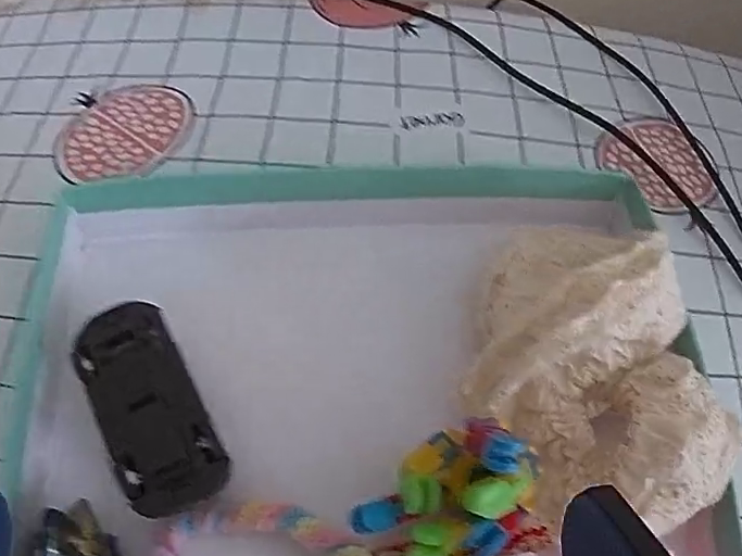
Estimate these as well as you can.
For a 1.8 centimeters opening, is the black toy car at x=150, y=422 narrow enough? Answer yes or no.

no

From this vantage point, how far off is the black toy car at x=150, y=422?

About 0.199 meters from the camera.

